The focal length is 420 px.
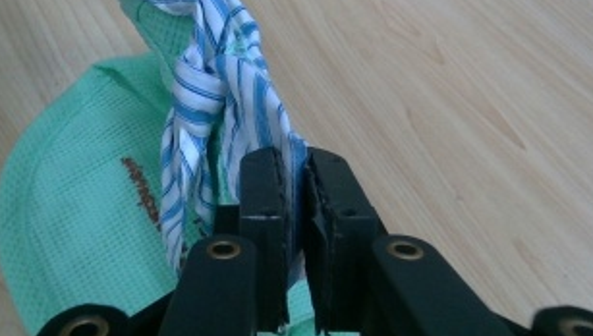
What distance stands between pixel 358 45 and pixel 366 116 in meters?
0.054

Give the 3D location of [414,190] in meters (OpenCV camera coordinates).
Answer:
(0.062, 0.012, 0.231)

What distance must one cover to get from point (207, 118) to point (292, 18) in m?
0.182

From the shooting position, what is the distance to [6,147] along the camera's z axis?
18.5 cm

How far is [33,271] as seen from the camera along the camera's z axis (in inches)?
6.47

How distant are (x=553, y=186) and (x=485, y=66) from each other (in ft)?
0.286

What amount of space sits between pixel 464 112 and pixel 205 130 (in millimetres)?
205

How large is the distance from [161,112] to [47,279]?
0.306 ft

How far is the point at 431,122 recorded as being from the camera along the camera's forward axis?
255 millimetres

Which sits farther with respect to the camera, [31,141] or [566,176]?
[566,176]

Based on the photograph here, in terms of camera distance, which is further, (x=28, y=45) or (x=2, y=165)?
(x=28, y=45)

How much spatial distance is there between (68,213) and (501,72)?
0.901 ft

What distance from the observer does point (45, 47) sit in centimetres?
21.3

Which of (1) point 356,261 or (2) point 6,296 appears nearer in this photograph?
(1) point 356,261

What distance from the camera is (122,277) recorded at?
17.2 centimetres

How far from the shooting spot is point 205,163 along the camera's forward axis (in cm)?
10.9

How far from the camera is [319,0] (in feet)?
0.916

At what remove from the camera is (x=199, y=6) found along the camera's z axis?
0.383 feet

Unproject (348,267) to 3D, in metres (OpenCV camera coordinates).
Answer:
(0.009, 0.017, 0.075)

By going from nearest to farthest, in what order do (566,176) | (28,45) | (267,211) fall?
1. (267,211)
2. (28,45)
3. (566,176)

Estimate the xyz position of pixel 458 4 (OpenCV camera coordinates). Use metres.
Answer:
(0.116, -0.118, 0.312)

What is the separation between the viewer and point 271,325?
7.4 cm

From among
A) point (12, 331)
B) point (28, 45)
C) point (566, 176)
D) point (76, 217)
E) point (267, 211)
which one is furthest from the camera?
point (566, 176)
